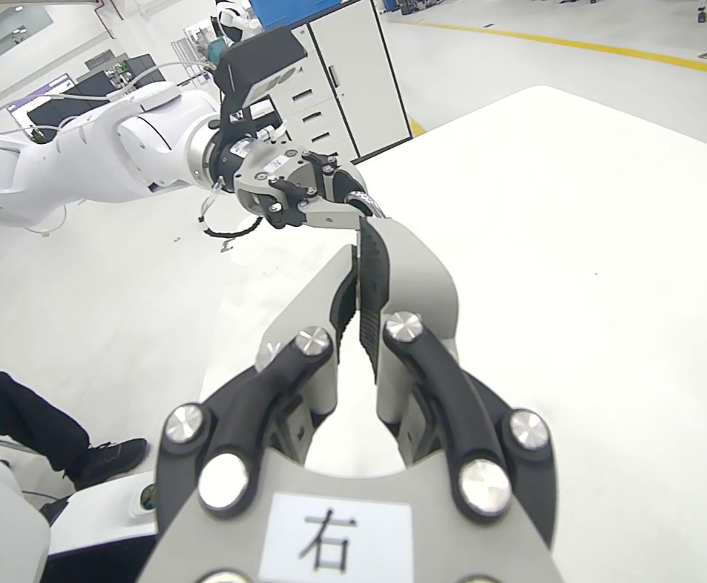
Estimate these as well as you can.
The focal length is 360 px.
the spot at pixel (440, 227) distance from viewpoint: 42 centimeters.
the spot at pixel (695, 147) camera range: 34 centimeters.
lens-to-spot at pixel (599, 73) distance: 216 centimeters.
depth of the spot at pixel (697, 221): 29 centimeters.
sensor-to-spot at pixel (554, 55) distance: 263 centimeters.
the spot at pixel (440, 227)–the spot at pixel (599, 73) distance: 268 centimeters.
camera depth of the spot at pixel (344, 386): 32 centimeters.
